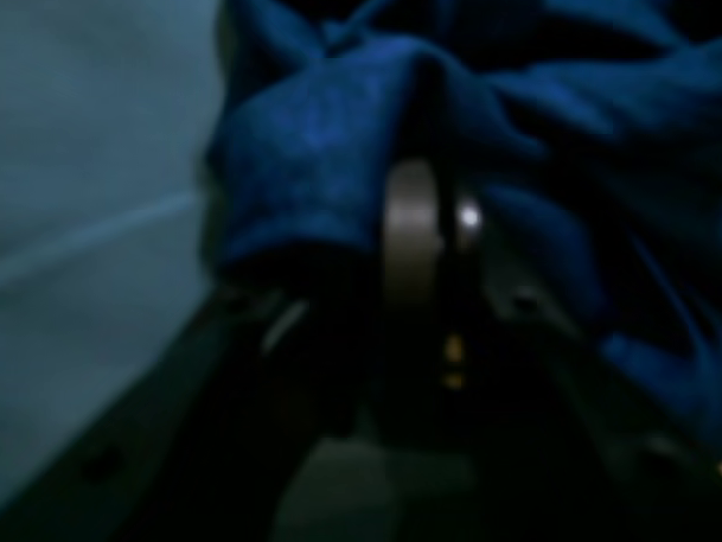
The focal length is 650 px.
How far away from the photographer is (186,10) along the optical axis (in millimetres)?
178

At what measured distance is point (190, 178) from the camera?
0.173m

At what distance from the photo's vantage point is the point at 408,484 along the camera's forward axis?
6.98 inches

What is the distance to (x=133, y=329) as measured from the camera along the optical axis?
0.165 metres

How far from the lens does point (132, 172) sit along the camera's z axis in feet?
0.556

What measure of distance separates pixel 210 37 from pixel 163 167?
1.54 inches

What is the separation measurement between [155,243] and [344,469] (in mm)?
77

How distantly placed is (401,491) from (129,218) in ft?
0.334

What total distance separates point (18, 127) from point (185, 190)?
1.65 inches

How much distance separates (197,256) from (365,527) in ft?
0.278

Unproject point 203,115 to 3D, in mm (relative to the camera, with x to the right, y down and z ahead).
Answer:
(-42, -42, 176)

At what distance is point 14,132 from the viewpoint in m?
0.163

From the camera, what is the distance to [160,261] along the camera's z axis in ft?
0.554

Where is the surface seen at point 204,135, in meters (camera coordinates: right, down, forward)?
(-0.042, -0.036, 0.175)

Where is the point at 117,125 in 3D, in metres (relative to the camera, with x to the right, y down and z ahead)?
(-0.062, -0.038, 0.170)

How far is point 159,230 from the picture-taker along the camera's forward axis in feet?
0.556

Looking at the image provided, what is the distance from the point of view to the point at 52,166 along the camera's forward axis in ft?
0.539

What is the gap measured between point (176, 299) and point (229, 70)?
6.4cm
